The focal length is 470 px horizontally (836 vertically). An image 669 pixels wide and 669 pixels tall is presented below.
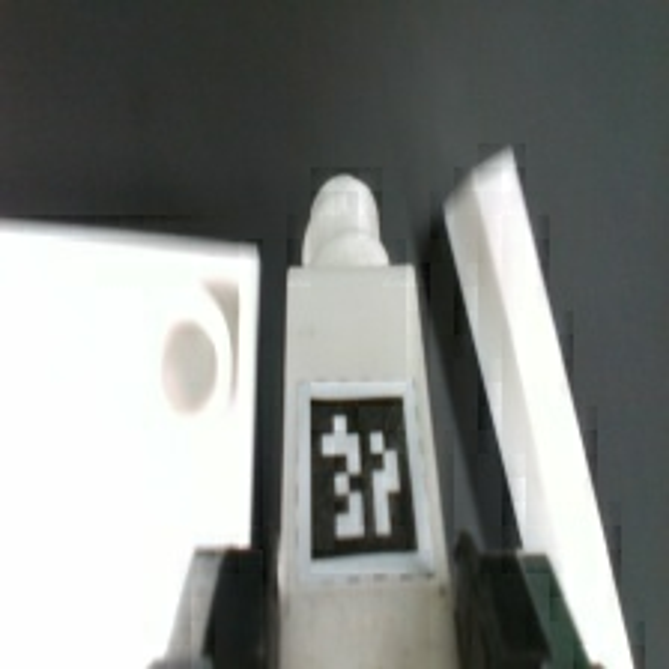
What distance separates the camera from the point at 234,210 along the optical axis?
21.1 centimetres

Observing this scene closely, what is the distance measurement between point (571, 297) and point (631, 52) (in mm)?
92

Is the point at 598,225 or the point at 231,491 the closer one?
the point at 231,491

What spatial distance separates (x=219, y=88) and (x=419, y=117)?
0.096 meters

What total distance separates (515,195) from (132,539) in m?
0.179

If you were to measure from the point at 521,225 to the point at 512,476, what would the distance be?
0.061 m

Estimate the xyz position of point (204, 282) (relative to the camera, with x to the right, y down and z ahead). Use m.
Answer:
(-0.050, -0.010, 0.175)

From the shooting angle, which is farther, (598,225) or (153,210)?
(598,225)

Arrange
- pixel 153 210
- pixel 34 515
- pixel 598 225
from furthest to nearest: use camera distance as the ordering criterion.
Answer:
1. pixel 598 225
2. pixel 153 210
3. pixel 34 515

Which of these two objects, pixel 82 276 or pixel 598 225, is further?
pixel 598 225

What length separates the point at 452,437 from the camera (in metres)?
0.223

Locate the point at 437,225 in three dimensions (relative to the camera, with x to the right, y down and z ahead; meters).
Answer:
(0.048, -0.029, 0.230)

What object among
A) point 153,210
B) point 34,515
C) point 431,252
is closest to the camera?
point 34,515

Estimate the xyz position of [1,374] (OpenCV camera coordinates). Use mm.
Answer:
(-131, 10, 183)

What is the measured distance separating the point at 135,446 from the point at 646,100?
28.1 cm

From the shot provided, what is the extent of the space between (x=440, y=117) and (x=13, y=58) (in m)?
0.191

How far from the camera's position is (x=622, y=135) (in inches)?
10.12

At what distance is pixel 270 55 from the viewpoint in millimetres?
220

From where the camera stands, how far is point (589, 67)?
10.10 inches

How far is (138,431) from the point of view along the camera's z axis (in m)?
0.192

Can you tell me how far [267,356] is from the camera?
0.208m

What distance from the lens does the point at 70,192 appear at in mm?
197

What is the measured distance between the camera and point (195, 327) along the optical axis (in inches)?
7.20
